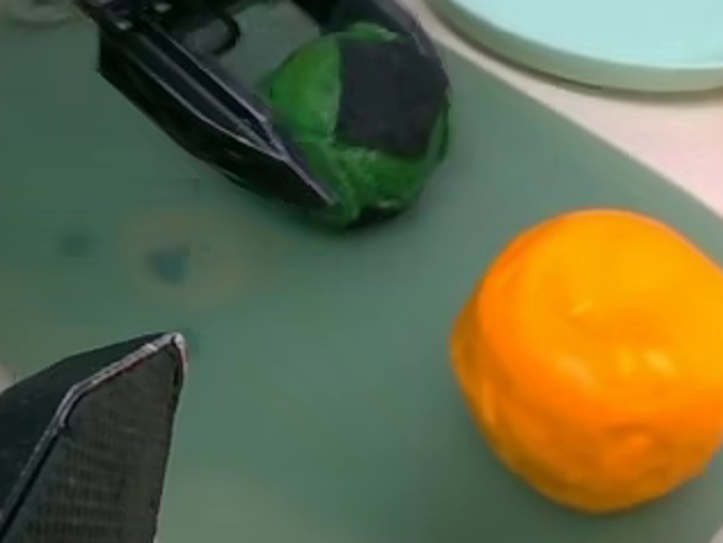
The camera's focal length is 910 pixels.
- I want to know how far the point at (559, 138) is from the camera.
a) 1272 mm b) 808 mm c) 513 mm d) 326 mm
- d
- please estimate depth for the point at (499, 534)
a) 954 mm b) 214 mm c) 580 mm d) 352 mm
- b
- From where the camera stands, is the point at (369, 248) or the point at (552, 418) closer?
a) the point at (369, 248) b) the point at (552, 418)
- b
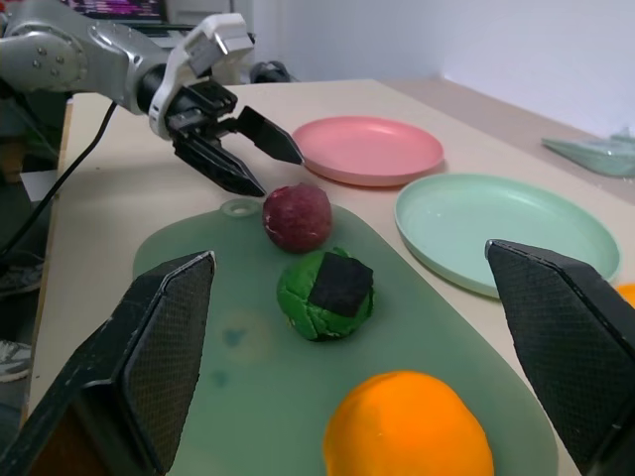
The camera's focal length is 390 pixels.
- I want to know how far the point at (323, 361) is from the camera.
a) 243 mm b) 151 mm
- a
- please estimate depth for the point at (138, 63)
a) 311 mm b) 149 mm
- a
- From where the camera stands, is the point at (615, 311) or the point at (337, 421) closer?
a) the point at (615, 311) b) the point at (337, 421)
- a
